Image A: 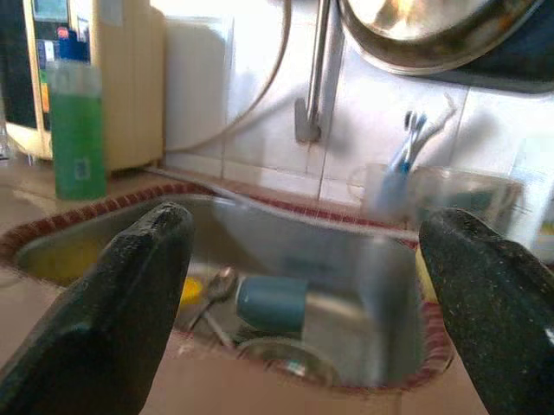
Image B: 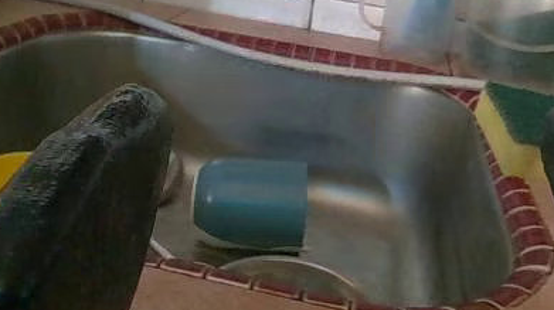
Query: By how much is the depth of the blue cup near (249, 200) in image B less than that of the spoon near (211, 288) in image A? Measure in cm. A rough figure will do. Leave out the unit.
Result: 9
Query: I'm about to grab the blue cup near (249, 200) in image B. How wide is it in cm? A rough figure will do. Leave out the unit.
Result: 9
